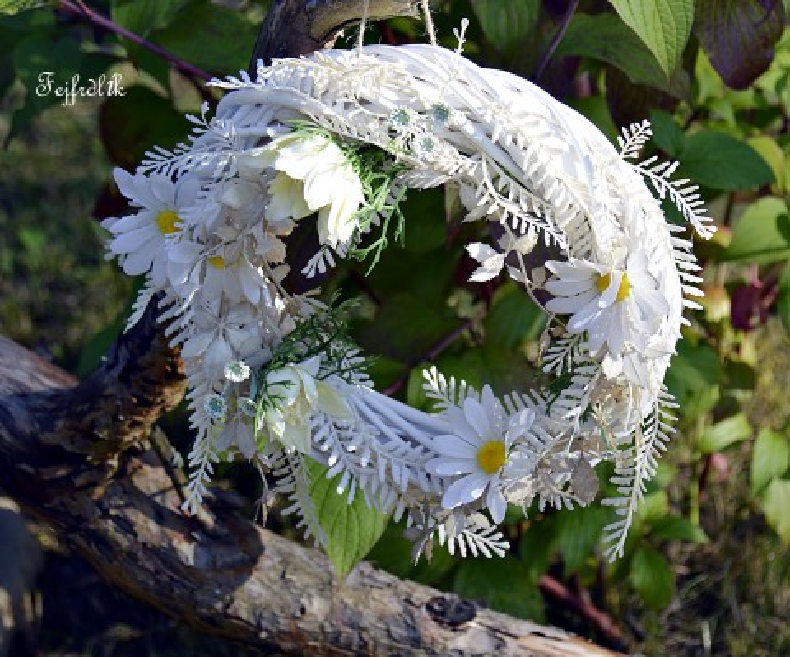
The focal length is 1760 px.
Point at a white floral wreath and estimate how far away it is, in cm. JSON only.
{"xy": [356, 198], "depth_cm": 74.3}
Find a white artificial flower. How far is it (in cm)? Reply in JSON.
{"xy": [474, 453], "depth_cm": 82.1}
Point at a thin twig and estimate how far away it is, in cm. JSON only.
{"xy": [428, 356], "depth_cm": 100.0}
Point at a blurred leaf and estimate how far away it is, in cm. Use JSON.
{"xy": [614, 48], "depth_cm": 94.4}
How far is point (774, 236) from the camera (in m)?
1.04
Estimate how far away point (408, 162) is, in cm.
76.5
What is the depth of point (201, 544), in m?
0.98
